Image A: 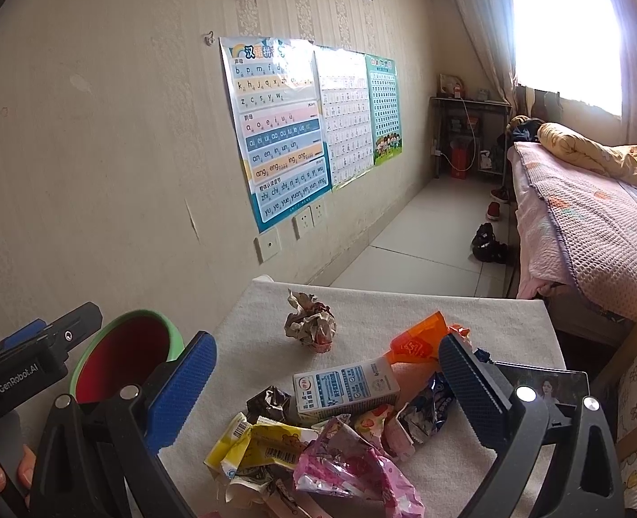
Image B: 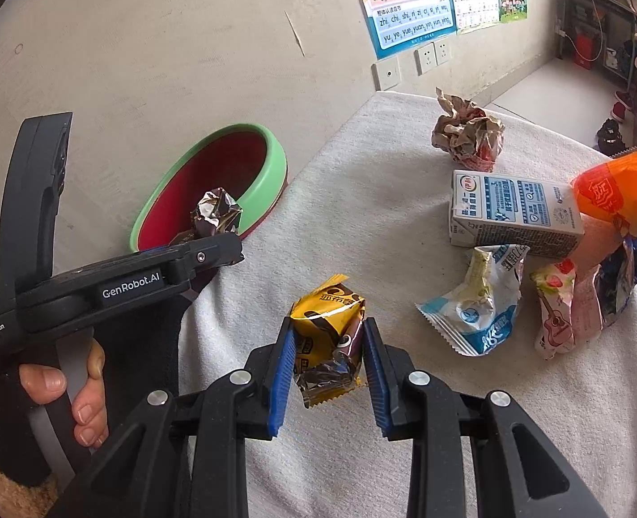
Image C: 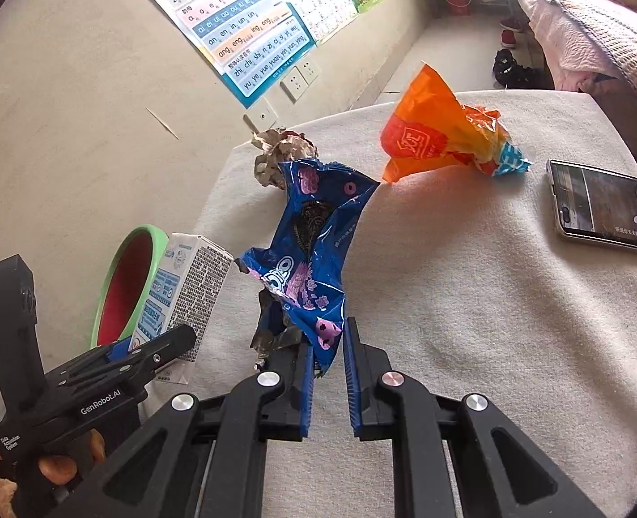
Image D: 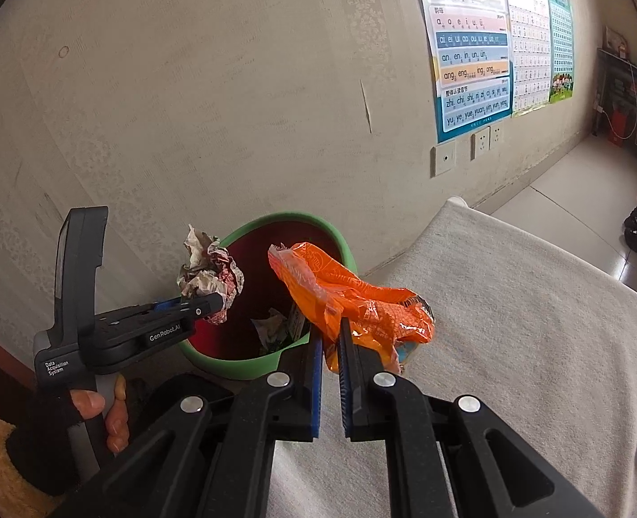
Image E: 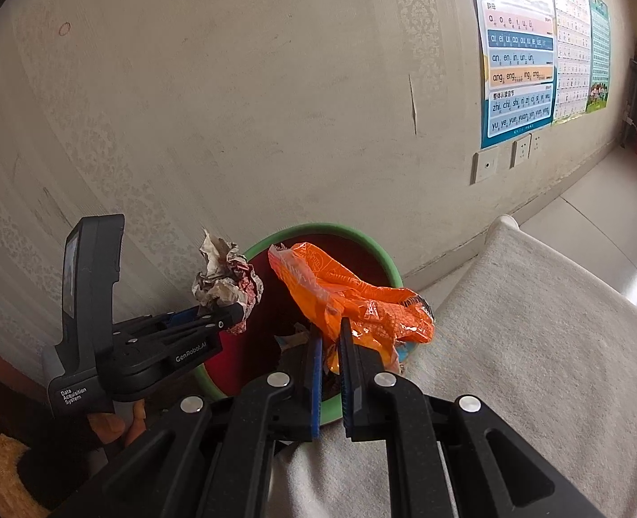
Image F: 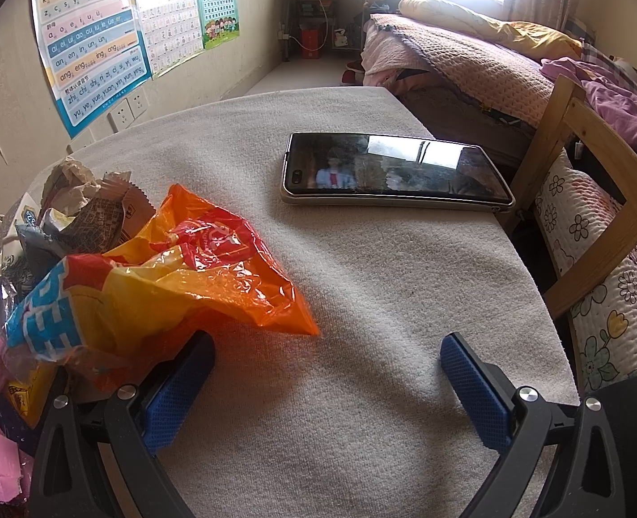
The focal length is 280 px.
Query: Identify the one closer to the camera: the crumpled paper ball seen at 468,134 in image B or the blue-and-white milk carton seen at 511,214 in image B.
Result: The blue-and-white milk carton.
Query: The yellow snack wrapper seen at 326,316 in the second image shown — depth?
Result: 4.3 inches.
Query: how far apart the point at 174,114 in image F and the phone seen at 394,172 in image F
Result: 10.7 inches.
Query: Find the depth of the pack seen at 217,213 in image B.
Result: 7.0 inches.
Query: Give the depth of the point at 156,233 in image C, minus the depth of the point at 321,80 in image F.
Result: -45.1 inches.
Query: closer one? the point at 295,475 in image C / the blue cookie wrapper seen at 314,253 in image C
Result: The blue cookie wrapper seen at 314,253 in image C.
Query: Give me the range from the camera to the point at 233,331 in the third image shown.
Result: 9.4 inches.
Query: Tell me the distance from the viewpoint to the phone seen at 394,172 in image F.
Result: 6.5 inches.
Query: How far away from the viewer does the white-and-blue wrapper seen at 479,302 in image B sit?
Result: 5.7 inches.
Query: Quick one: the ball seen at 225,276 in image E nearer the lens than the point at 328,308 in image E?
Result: No.
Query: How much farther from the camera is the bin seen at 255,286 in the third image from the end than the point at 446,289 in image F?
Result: 13.5 inches.
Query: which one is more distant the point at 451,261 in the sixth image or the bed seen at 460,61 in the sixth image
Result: The bed seen at 460,61 in the sixth image.
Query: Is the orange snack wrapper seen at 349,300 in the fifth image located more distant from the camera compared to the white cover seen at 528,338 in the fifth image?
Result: No.
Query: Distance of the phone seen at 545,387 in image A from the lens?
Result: 9.0 inches.
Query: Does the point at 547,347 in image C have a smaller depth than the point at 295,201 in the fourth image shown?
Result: Yes.
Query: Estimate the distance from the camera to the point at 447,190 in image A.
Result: 77.9 inches.
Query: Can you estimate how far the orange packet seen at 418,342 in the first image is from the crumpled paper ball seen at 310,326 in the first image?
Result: 5.2 inches.
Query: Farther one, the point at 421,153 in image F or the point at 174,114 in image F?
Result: The point at 174,114 in image F.
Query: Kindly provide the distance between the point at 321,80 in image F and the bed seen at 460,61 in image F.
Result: 59.3 inches.
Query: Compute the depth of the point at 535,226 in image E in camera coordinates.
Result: 31.3 inches.
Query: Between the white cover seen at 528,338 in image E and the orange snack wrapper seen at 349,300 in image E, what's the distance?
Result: 8.7 inches.
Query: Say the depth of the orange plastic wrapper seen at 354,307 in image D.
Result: 5.0 inches.
